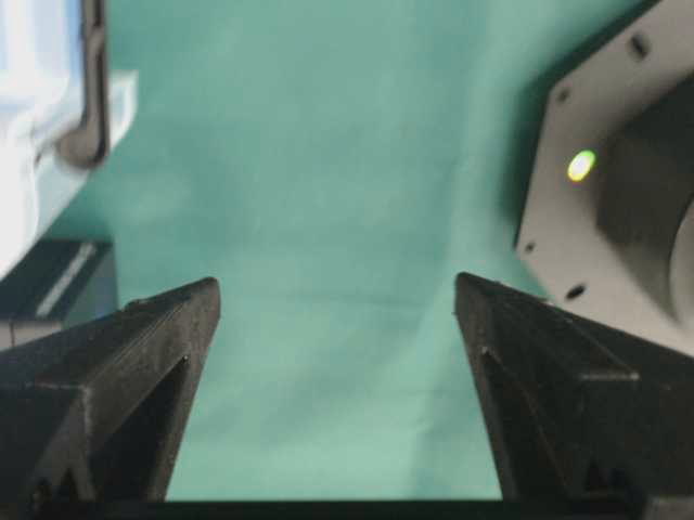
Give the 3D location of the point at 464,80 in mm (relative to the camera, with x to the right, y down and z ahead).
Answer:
(62, -96, 358)

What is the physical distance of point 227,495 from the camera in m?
0.47

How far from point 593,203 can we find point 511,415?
0.852ft

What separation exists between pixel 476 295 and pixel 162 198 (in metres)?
0.27

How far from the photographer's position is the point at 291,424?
1.464 ft

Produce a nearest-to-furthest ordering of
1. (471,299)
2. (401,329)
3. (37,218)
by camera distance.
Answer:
(471,299)
(37,218)
(401,329)

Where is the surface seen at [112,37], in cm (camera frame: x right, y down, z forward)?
(-11.2, -11.2, 34.1)

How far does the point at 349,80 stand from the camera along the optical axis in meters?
0.36

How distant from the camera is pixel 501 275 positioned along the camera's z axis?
1.332ft

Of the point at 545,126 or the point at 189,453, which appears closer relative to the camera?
the point at 545,126

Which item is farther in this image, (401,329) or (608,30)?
(401,329)

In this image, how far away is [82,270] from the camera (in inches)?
14.02

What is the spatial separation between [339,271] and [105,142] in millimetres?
169

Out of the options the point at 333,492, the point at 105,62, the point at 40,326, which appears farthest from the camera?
the point at 333,492

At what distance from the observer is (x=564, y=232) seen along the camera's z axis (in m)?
0.37

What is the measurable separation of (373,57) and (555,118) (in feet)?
0.31

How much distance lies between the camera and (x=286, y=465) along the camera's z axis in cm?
46.0

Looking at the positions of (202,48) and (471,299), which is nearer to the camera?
(471,299)

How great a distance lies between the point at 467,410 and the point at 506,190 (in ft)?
0.48

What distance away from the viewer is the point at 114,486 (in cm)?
11.7

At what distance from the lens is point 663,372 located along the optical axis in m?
0.09

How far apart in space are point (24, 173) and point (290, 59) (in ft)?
0.58

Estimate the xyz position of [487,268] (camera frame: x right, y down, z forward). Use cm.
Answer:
(8.3, 0.0, 40.4)
